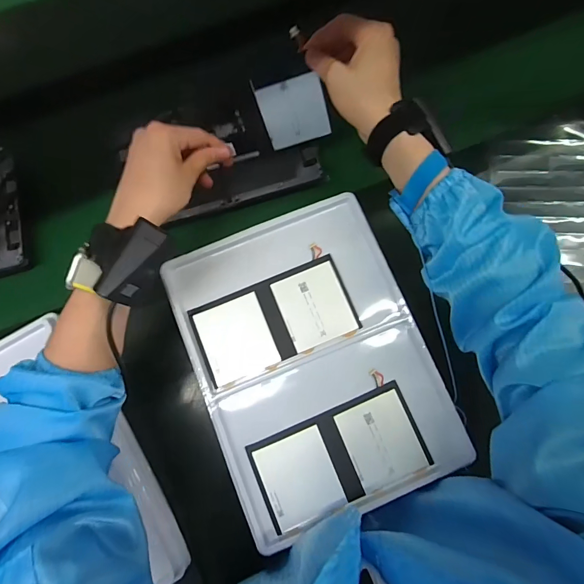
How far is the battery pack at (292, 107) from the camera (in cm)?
42.6
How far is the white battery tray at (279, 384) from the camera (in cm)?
40.8
